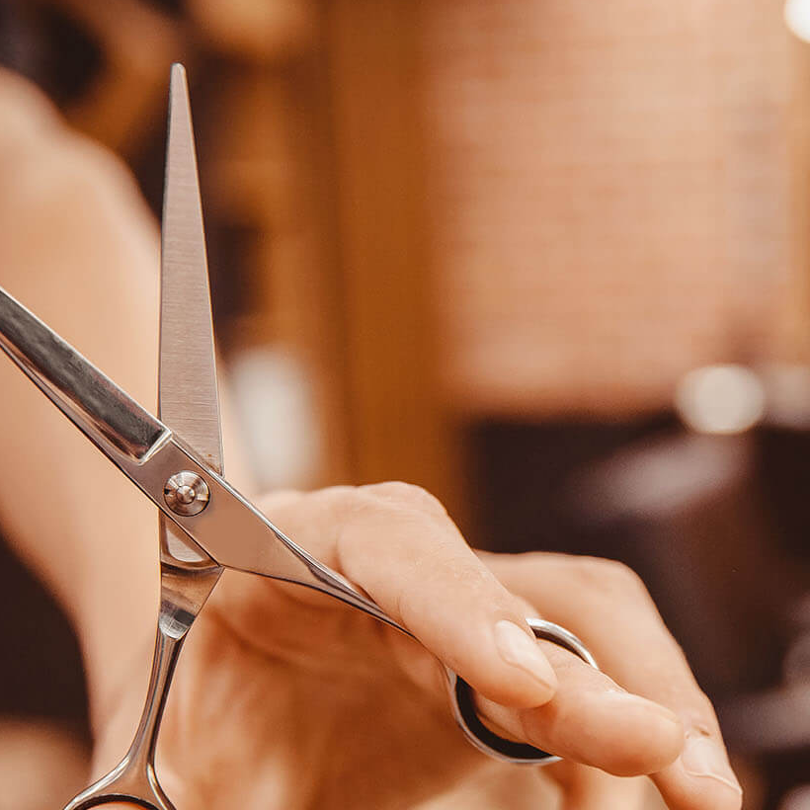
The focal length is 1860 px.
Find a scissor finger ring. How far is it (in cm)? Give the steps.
Location: (493, 737)
Edges: (478, 749), (566, 629)
Size in pixels = √((566 − 478)² + (749 − 629)²) = 149 px
Actual size ≈ 2.8 cm
Depth = focal length × actual size ÷ size in pixels = 1860 × 2.8 ÷ 149 = 35.0 cm
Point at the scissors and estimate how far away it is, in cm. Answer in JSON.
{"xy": [173, 478], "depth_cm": 35.4}
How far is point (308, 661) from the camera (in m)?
0.374
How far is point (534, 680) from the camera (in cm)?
31.0
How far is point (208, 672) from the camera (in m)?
0.376
